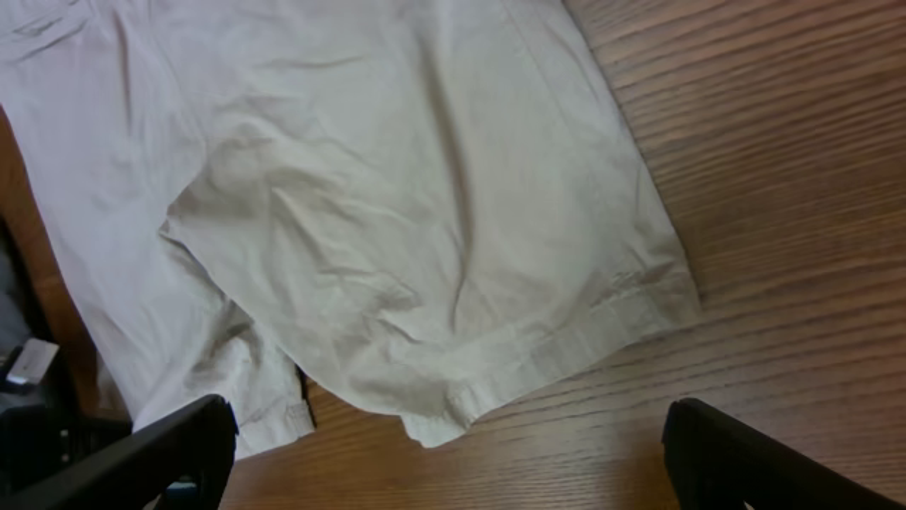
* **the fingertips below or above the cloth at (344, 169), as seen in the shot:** below
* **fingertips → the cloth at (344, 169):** 28.5cm
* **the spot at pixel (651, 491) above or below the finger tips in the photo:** below
